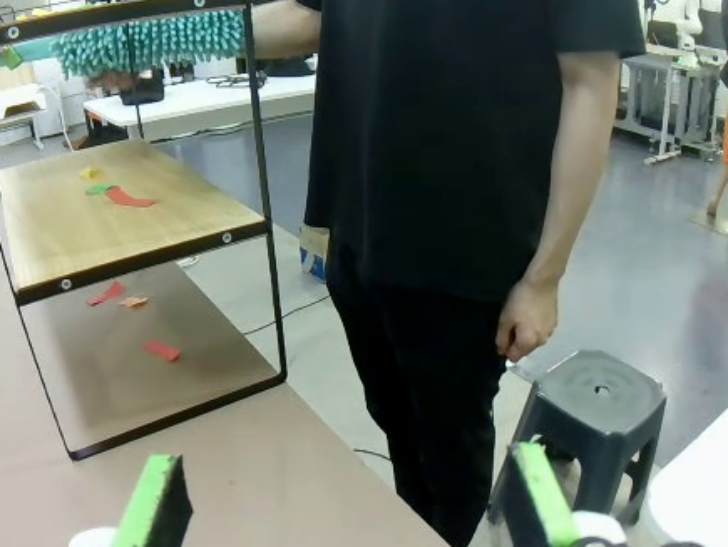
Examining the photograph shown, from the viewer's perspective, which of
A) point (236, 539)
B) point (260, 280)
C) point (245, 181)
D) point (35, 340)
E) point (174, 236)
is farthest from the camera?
point (245, 181)

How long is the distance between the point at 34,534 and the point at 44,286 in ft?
0.623

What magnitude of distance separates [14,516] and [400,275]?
50.4cm

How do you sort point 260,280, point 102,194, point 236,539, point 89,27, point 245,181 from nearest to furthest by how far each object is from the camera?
point 89,27
point 236,539
point 102,194
point 260,280
point 245,181

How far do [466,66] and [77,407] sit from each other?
1.700 feet

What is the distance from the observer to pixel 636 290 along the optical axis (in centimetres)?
240.6

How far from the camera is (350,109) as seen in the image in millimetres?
740

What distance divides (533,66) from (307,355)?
5.228 feet

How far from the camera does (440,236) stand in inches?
27.30

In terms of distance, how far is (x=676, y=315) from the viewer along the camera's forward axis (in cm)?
222.1

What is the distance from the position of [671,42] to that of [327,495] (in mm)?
5057

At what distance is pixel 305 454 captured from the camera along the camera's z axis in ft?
1.534

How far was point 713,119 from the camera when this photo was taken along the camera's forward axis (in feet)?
14.352

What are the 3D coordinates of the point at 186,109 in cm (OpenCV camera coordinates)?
(-57.0, -53.7, 184.9)

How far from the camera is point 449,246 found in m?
0.696

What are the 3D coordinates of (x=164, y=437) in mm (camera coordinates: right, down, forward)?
(-168, 140, 480)

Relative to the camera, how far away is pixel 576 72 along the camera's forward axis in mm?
574

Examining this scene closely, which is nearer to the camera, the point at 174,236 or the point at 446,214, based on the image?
the point at 174,236

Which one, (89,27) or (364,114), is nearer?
(89,27)

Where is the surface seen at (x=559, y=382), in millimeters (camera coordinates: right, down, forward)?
(420, 229, 1226)

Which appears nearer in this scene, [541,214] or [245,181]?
[541,214]

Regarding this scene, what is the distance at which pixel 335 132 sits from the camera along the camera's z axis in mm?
793

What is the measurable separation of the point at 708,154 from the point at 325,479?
4.847 m
